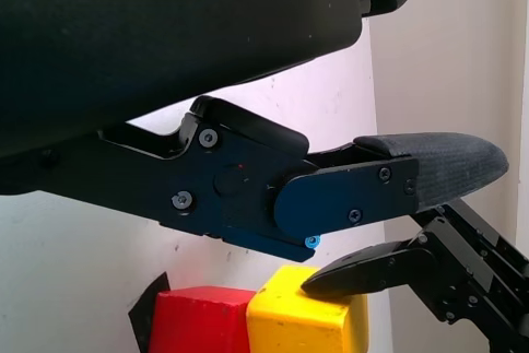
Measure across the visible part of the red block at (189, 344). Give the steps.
Actual size: about 4.6 cm
Edges: (150, 344), (248, 344)
Size in pixels = 248 - 150 = 98 px
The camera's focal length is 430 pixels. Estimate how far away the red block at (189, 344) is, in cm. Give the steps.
Distance from the camera = focal length * actual size / size in pixels = 430 * 4.6 / 98 = 20.2 cm
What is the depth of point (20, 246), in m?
0.14
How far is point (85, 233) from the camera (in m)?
0.17
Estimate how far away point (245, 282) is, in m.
0.27
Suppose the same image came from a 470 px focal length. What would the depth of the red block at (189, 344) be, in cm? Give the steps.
Distance from the camera = focal length * actual size / size in pixels = 470 * 4.6 / 98 = 22.1 cm
